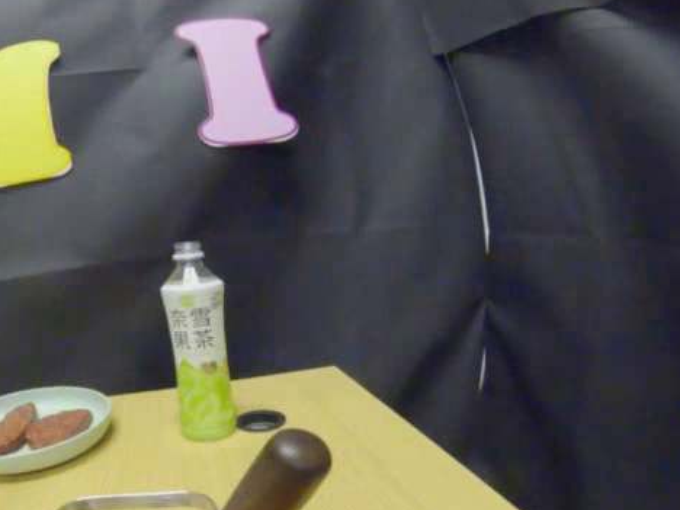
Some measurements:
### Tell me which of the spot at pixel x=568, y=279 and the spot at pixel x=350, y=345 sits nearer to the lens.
The spot at pixel x=568, y=279.

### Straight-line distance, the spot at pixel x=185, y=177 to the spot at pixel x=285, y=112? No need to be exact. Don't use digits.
Twenty-one centimetres.

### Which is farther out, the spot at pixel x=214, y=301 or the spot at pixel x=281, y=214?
The spot at pixel x=281, y=214.

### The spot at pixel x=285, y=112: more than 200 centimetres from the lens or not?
No.

